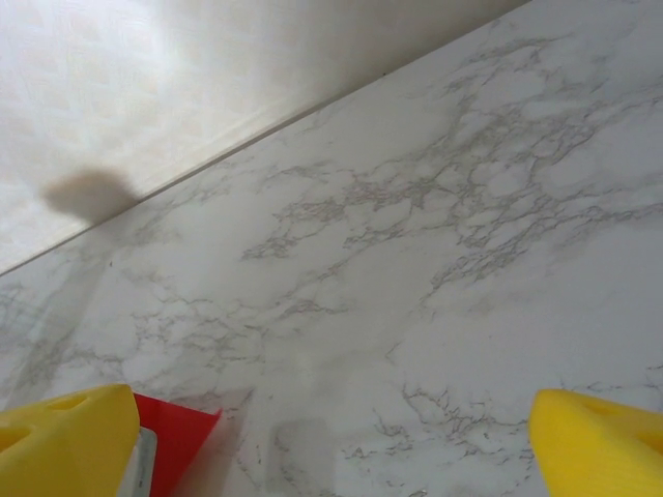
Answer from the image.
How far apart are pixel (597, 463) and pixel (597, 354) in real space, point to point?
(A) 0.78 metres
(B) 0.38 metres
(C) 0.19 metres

C

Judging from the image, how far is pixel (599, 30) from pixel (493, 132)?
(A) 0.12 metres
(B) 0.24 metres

A

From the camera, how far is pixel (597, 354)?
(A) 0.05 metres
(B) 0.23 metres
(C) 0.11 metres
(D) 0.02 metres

B

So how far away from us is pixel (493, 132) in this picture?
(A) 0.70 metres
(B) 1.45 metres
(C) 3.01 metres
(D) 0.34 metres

D

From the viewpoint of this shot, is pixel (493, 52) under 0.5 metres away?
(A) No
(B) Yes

B

